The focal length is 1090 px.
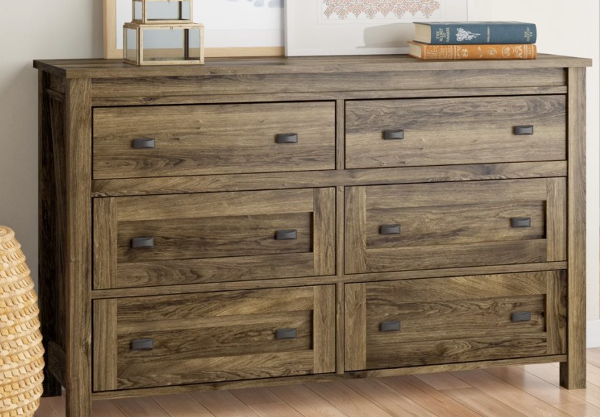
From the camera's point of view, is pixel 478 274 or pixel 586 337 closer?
pixel 478 274

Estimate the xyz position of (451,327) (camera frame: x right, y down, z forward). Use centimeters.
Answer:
(42, 33, 300)

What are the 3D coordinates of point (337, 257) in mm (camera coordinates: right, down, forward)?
(98, 131, 2876)

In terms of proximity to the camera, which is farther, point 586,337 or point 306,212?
point 586,337

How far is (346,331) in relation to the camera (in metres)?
2.92

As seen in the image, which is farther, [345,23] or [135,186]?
[345,23]

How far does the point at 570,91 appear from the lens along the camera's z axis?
2.98 meters

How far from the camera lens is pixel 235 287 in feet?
9.23

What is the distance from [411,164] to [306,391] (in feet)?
2.36

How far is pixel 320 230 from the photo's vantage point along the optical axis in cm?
285

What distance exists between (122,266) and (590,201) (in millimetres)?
1601

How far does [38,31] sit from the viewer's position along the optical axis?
299cm

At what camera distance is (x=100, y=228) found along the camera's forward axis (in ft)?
8.82

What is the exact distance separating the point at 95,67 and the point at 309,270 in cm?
76

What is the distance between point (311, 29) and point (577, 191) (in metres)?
0.90

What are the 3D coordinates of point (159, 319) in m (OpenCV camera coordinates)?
(-0.36, 0.28, 2.77)

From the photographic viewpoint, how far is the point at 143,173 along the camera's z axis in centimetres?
270

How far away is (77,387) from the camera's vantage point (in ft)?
8.93

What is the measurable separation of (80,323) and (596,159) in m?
1.74

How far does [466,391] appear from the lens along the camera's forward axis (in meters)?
3.09

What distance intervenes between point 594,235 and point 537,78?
0.79 metres
